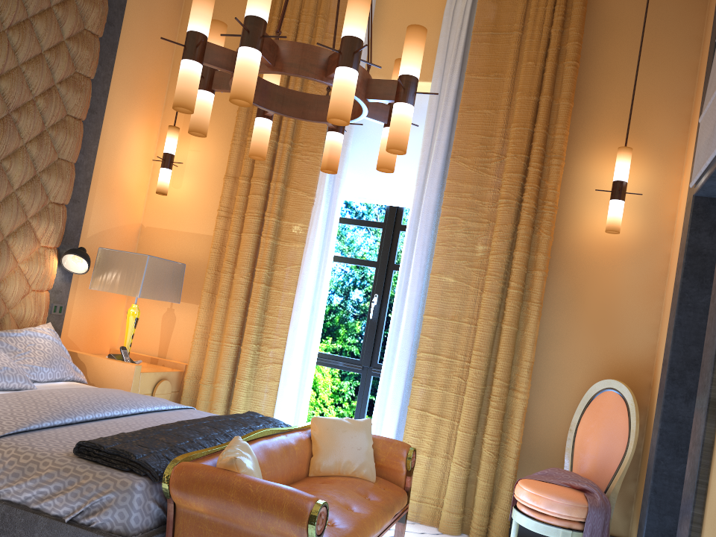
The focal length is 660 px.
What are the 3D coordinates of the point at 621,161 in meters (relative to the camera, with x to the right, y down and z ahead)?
(1.62, -0.66, 4.08)

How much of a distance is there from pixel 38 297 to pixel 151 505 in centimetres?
242

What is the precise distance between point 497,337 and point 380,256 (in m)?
1.14

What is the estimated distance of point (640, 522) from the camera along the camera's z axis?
3.42 metres

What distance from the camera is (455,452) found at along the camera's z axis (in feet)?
13.7

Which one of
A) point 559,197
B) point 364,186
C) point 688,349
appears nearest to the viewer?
point 688,349

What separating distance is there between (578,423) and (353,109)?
2403mm

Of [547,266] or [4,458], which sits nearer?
[4,458]

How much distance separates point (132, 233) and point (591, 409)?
3632mm

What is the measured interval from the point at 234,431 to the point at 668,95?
3.39 meters

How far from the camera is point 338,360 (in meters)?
4.97

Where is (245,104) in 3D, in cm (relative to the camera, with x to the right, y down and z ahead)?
(-42, -61, 250)

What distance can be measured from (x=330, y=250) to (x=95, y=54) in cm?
206

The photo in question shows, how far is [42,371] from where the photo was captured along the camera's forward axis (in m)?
3.93

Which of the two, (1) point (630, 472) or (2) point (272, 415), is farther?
(2) point (272, 415)

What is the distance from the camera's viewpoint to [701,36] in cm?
426

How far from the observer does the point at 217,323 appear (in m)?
4.79

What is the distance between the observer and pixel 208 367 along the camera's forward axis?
476 centimetres

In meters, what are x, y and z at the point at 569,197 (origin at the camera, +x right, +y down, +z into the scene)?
(1.39, -0.47, 4.37)

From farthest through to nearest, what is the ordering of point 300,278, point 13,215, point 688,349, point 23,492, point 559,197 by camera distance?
1. point 300,278
2. point 559,197
3. point 13,215
4. point 688,349
5. point 23,492

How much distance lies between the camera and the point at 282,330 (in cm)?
471

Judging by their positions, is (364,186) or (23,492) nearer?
(23,492)

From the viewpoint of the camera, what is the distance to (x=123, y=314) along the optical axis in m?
5.29
